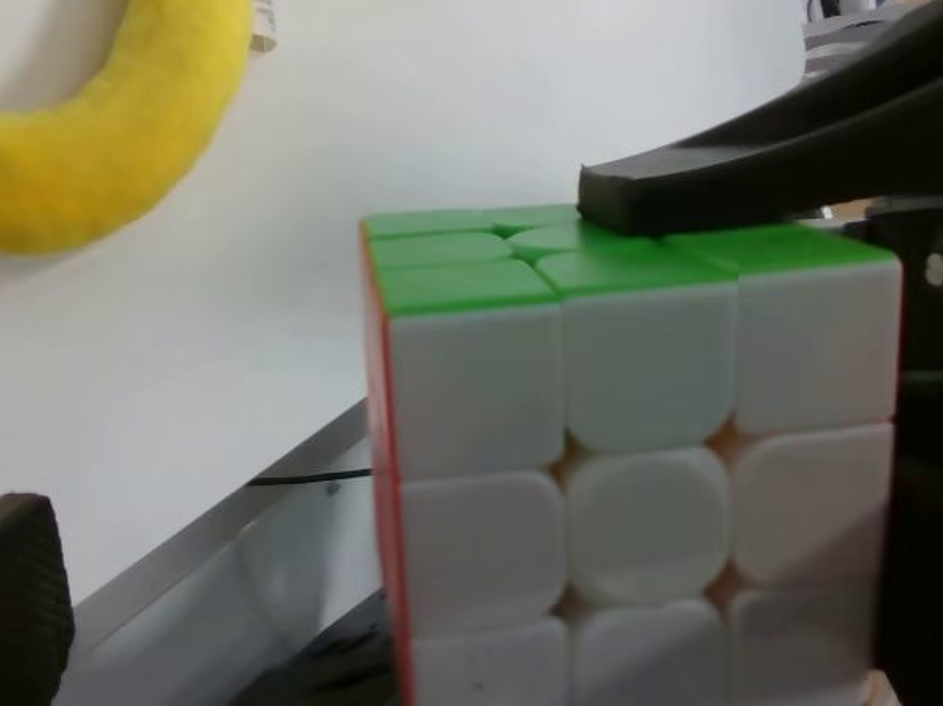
Could you work out the full three-part move from my fingertips to the cube @ x=641, y=467? A rough figure will do.
Answer:
Right: 2 cm, up: 2 cm, back: 1 cm.
